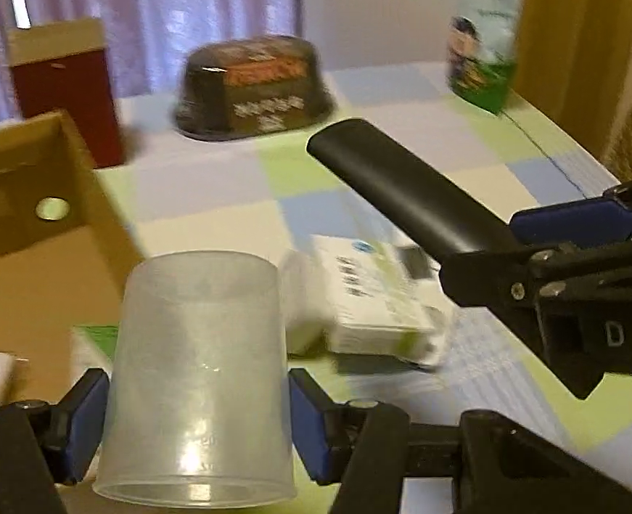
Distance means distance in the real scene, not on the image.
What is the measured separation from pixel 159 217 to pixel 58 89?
0.567 ft

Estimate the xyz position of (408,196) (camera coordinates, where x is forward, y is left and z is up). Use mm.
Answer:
(203, -36, 23)

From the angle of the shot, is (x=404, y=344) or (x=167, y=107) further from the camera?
(x=167, y=107)

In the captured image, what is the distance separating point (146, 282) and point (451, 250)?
0.346 ft

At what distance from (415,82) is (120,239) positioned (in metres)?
0.588

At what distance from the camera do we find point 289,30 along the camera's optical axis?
156.2 centimetres

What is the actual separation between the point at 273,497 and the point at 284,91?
0.563 m

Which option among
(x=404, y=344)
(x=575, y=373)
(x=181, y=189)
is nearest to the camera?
(x=575, y=373)

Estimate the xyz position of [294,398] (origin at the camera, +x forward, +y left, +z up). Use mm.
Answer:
(134, 5, -36)

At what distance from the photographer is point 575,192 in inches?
23.55

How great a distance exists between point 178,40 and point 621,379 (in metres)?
1.485

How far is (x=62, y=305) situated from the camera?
420mm

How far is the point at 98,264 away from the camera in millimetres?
459

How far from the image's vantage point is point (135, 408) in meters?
0.129

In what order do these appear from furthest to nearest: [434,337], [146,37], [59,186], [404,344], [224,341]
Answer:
[146,37], [59,186], [434,337], [404,344], [224,341]

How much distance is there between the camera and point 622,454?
1.142ft

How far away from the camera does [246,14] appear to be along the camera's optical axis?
1.506 meters

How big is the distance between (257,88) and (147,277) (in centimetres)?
50.2

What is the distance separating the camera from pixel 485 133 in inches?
26.94

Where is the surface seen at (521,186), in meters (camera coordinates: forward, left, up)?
(0.598, -0.243, 0.079)

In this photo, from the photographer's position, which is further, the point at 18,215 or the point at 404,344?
the point at 18,215

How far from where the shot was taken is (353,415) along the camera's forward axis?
4.29 inches

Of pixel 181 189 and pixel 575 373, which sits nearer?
pixel 575 373
